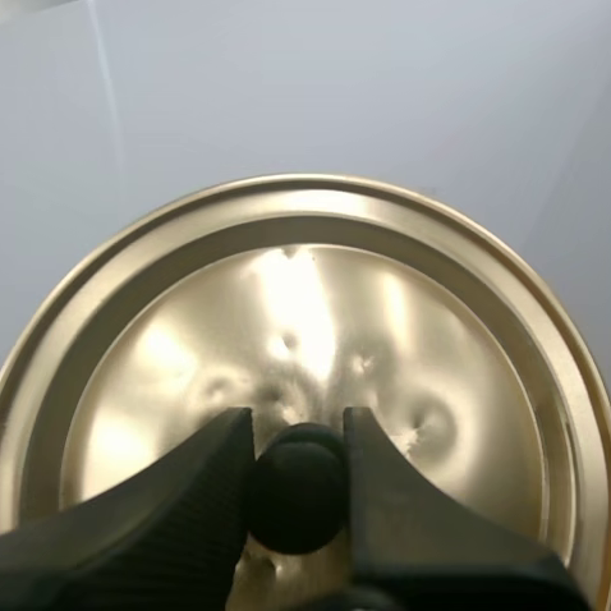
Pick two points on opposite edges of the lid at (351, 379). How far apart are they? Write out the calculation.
Physical span ≈ 16.2 cm
Endpoints: (18, 343), (610, 407)
Apparent span = √((610 - 18)² + (407 - 343)²) = 595 px
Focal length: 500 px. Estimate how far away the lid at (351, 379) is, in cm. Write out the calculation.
Distance = focal length · physical span / apparent span = 500 · 16.2 / 595 = 13.6 cm
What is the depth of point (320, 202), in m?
0.146
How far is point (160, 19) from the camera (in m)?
0.436
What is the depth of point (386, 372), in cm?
14.8
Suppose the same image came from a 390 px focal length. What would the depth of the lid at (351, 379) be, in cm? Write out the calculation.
Distance = focal length · physical span / apparent span = 390 · 16.2 / 595 = 10.6 cm
